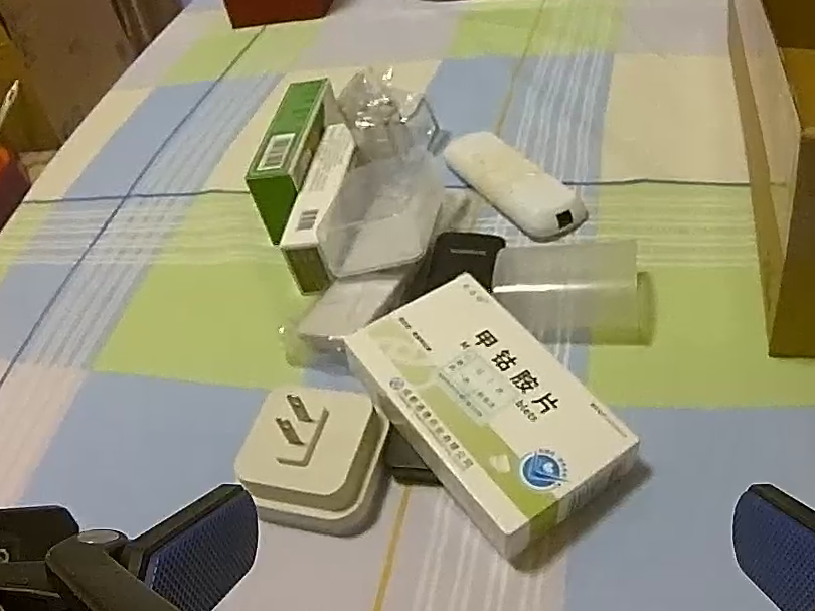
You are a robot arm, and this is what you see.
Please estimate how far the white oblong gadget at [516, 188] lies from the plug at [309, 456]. It comes to 212 mm.
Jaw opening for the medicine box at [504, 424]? Somewhere near 73 mm.
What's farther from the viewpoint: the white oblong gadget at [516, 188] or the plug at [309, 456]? The farther one is the white oblong gadget.
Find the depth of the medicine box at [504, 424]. Maybe 306 mm.
